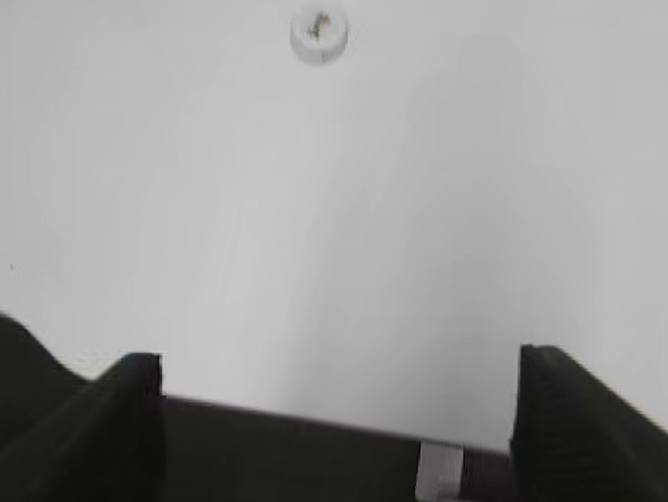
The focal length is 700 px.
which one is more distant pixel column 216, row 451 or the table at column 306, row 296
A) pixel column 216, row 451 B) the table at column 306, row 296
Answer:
A)
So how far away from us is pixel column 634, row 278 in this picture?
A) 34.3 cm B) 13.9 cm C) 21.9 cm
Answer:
A)
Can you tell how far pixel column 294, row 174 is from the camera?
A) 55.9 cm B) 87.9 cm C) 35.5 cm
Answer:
C)
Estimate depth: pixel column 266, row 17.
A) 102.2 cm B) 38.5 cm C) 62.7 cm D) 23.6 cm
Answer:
B)
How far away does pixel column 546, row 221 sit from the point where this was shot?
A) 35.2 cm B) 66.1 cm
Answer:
A)
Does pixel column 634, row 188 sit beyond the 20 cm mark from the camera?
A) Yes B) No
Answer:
A)
